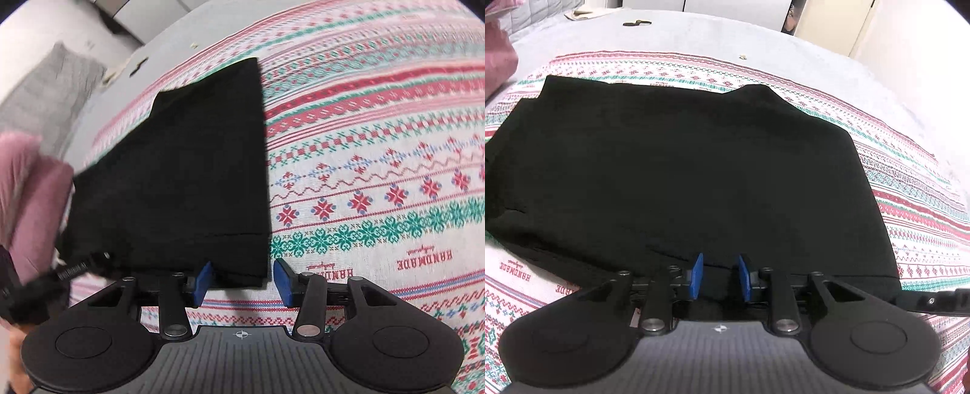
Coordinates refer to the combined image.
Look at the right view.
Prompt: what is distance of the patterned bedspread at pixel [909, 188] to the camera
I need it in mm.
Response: 303 mm

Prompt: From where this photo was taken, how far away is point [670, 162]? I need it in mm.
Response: 188 mm

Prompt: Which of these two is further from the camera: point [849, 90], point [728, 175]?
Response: point [849, 90]

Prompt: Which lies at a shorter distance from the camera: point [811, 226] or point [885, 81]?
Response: point [811, 226]

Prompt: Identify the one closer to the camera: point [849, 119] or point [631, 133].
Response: point [631, 133]

